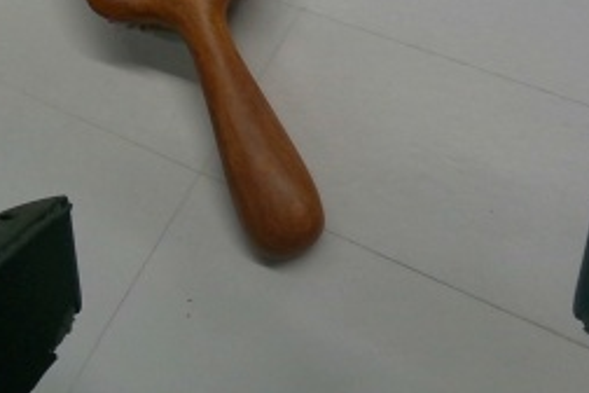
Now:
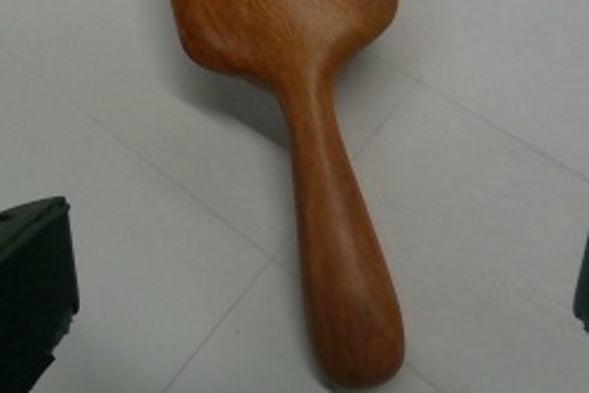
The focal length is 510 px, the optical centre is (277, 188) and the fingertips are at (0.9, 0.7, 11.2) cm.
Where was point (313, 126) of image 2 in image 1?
[211, 46]
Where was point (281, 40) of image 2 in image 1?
out of view
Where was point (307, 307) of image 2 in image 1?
[234, 199]
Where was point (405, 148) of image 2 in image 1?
[300, 63]
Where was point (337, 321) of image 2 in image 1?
[260, 196]
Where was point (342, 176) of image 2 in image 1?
[244, 82]
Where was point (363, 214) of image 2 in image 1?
[267, 109]
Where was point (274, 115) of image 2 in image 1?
[182, 57]
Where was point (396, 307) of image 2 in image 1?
[308, 177]
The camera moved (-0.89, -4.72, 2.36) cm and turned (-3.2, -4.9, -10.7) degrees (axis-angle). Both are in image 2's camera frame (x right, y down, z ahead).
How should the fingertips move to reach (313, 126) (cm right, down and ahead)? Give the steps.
In image 1: (211, 46)
Lens distortion: small
Corrected for the turn = (211, 46) rotated by (3.2, 4.9, 10.7) degrees = (284, 10)
Shift in y = 10 - 126 = -116 px
Pixels from centre = 10 - 188 = -178 px
Depth = (focal length * move down - pixels from centre * move ahead) / shift = (510 * (-4.72) - (-178) * 2.36) / (-116) = (-2407.2 - (-420.08)) / (-116) = -1987.12 / (-116) = 17.1 cm
Right of the camera = (x - centre x) * depth / focal length = (313 - 277) * 17.1 / 510 = 1.2 cm
Down from the camera = (y - centre y) * depth / focal length = (126 - 188) * 17.1 / 510 = -2.1 cm
From the fingertips = (right, down, depth) - fingertips = (1.2, -2.1, 17.1) - (0.9, 0.7, 11.2) = (0.3, -2.8, 5.9) cm
Between the fingers? no
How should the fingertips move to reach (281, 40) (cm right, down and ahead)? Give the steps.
In image 1: out of view, so can't triangulate
Estimated depth ≈ 17.5 cm
Right of the camera = (x - centre x) * depth / focal length = (281 - 277) * 17.5 / 510 = 0.1 cm
Down from the camera = (y - centre y) * depth / focal length = (40 - 188) * 17.5 / 510 = -5.1 cm
From the fingertips = (right, down, depth) - fingertips = (0.1, -5.1, 17.5) - (0.9, 0.7, 11.2) = (-0.8, -5.8, 6.3) cm
Between the fingers? no
